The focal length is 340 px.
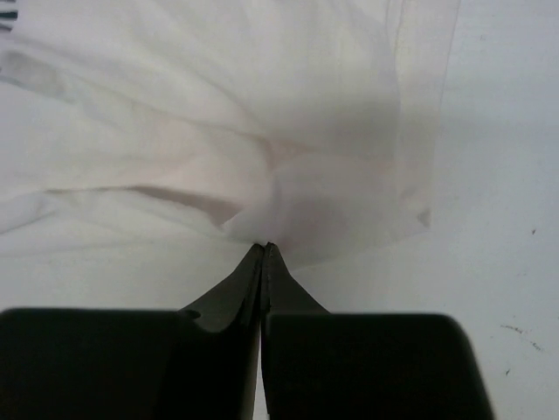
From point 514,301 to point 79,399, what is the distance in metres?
0.241

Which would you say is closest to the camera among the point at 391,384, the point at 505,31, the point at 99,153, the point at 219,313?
the point at 391,384

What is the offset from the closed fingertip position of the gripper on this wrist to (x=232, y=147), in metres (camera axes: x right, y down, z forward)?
(-0.018, -0.051, 0.027)

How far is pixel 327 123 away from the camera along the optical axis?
17.1 cm

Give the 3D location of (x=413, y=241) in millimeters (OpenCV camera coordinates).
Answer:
(76, 15, 193)

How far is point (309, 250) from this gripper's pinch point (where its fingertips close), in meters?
0.054

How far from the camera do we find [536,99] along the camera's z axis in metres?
0.164

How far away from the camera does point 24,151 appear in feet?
0.585

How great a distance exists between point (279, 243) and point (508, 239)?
0.129 m

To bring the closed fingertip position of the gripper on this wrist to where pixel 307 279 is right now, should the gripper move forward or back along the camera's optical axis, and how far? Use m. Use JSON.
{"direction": "forward", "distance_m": 0.055}

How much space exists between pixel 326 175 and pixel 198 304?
4.52 inches

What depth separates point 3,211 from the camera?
192 millimetres

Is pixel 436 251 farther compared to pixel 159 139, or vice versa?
pixel 436 251

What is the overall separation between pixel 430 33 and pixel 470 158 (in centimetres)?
6.5

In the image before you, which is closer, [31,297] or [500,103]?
[500,103]

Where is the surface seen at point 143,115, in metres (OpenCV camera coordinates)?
(-0.068, -0.050, 0.171)

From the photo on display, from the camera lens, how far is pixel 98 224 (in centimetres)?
19.4

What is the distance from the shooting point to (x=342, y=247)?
0.644 ft

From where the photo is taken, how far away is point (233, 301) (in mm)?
85

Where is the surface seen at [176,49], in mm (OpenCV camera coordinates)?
(-48, -77, 158)

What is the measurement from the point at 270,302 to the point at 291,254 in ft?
0.376

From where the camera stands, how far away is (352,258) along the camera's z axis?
0.199 metres

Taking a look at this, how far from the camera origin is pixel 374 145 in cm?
17.5

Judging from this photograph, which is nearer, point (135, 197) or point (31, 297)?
point (135, 197)

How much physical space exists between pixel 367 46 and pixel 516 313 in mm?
182

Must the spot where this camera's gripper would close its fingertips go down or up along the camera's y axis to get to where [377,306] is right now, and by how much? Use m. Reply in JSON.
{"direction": "down", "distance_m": 0.040}

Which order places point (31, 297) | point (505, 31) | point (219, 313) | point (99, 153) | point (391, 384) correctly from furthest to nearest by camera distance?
point (31, 297), point (99, 153), point (505, 31), point (219, 313), point (391, 384)
